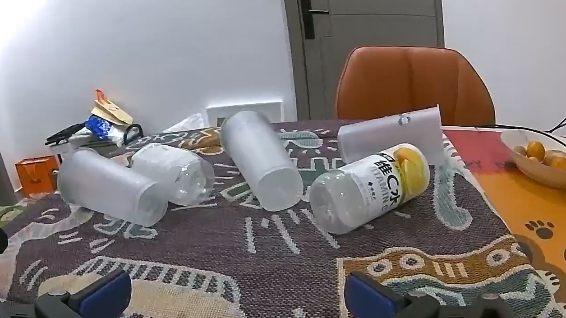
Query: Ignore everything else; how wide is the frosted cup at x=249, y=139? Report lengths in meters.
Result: 0.058 m
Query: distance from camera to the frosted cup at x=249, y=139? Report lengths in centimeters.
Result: 41.4 cm
